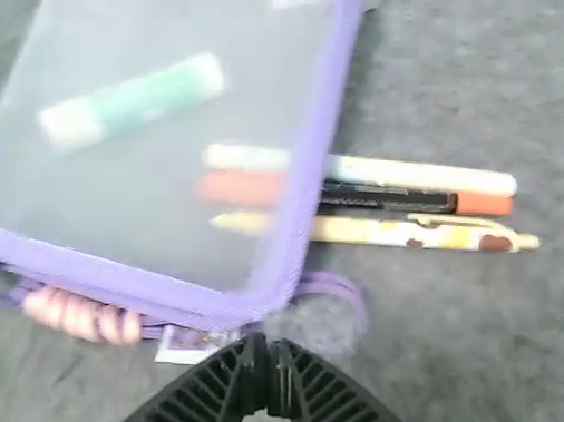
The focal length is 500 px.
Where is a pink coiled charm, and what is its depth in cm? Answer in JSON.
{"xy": [81, 314], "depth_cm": 19.7}
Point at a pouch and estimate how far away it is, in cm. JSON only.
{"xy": [164, 168], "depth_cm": 23.5}
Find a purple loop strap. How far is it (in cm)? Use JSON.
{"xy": [333, 297], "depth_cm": 21.8}
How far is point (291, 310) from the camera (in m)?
0.214
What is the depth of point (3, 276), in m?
0.209
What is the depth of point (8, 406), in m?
0.191
